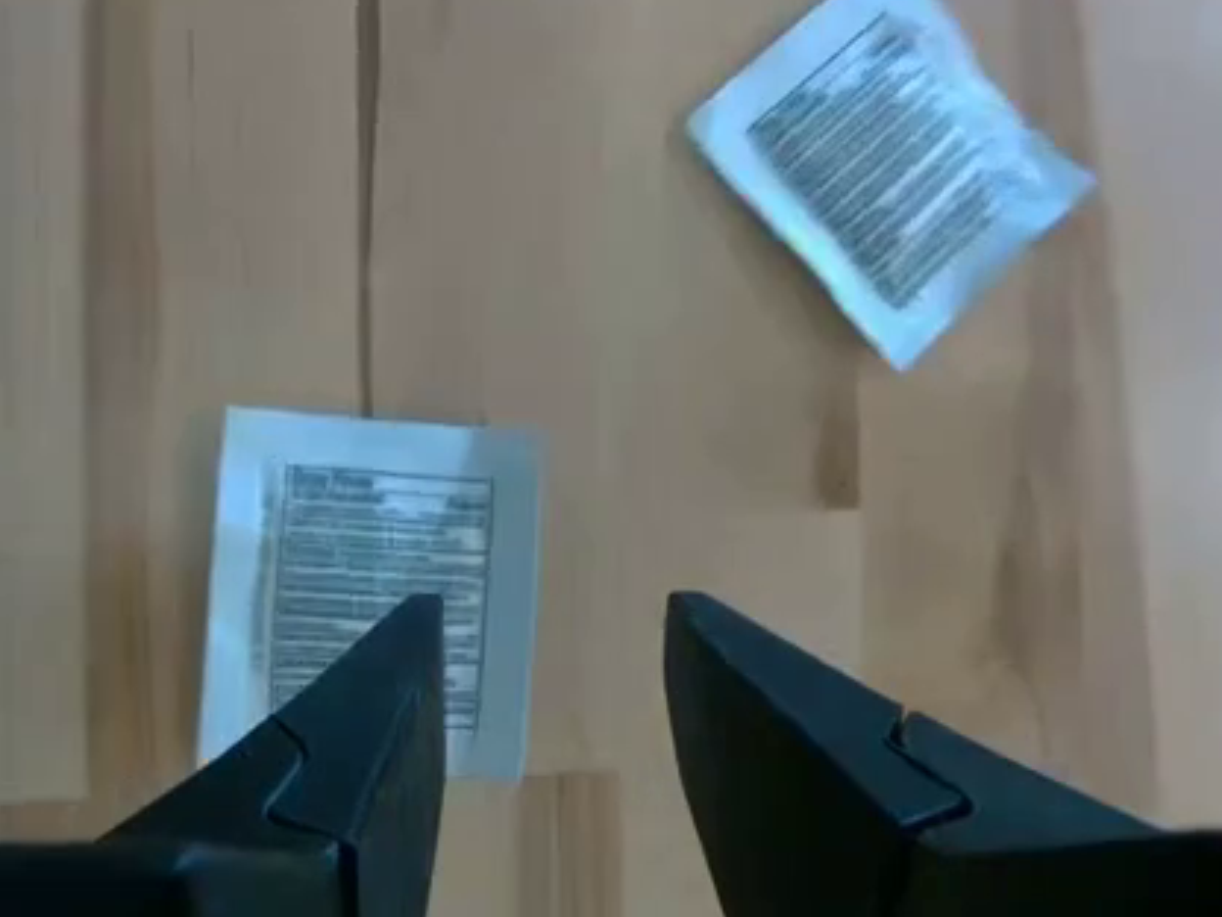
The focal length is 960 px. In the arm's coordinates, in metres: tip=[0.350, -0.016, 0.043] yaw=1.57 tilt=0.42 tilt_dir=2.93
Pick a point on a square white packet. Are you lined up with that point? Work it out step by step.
Square white packet: at (377, 580)
Where the gripper would land: (522, 607)
Error right in the image ≈ -0.024 m
Error up in the image ≈ 0.005 m
Image right, in the arm's axes = (cos(yaw), sin(yaw)) = (cos(1.57), sin(1.57)) = (0.001, 1.000)
Image up, in the arm's axes = (-sin(yaw), cos(yaw)) = (-1.000, 0.001)
Move = error right × image right + error up × image up = -0.024 × (0.001, 1.000) + 0.005 × (-1.000, 0.001) = (-0.005, -0.024) m
New position = tip + move = (0.350, -0.016) + (-0.005, -0.024) = (0.345, -0.040) m
Length of the move = √((-0.005)² + (-0.024)²) = 0.025 m
Lined up (within 0.02 m)? 0.025 ≥ 0.02, so no
